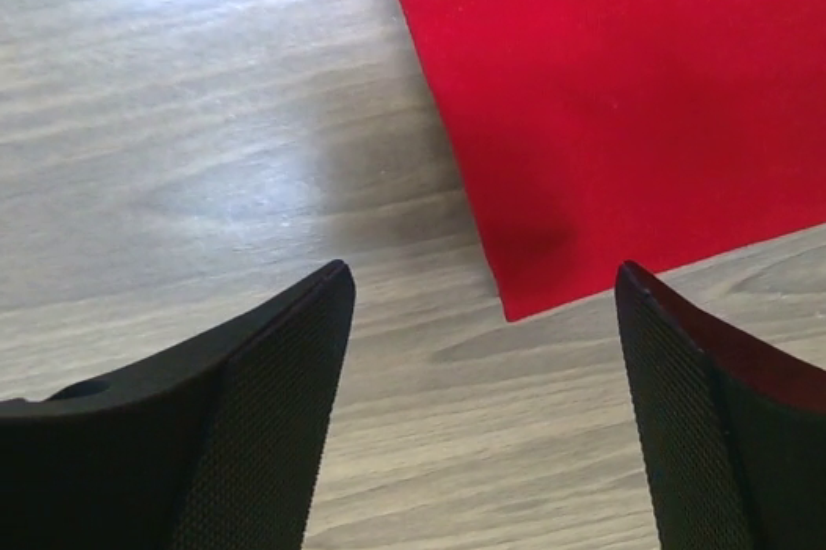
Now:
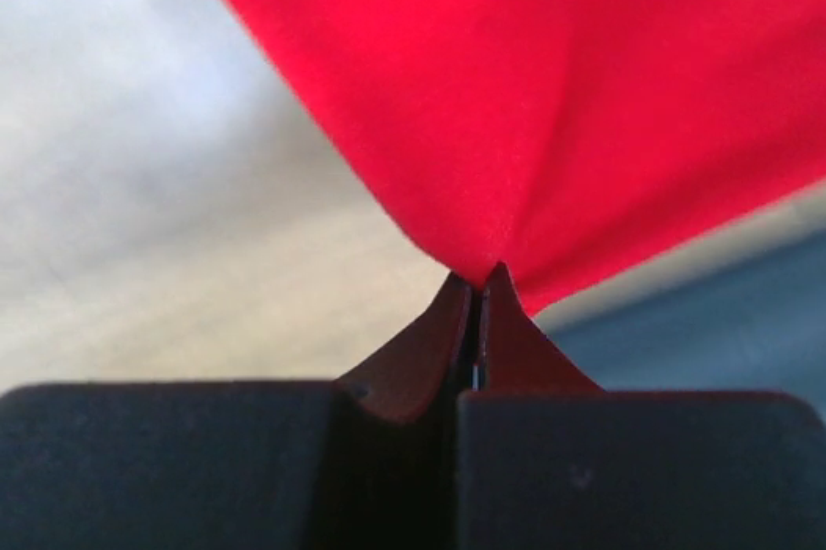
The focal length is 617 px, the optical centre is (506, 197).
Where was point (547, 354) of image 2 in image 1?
on the gripper
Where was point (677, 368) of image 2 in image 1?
out of view
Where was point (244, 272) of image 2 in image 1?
out of view
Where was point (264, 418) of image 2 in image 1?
on the gripper
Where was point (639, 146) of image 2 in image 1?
out of view
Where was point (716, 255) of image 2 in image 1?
out of view
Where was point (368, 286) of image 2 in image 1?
out of view
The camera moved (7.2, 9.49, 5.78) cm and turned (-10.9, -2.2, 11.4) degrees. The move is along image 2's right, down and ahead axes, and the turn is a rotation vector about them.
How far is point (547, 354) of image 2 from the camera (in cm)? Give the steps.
Same point in image 1: it moves with the camera, so can't triangulate
Estimated depth: about 9.0 cm
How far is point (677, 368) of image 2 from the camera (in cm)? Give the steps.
Same point in image 1: out of view, so can't triangulate
Estimated depth: about 26.7 cm
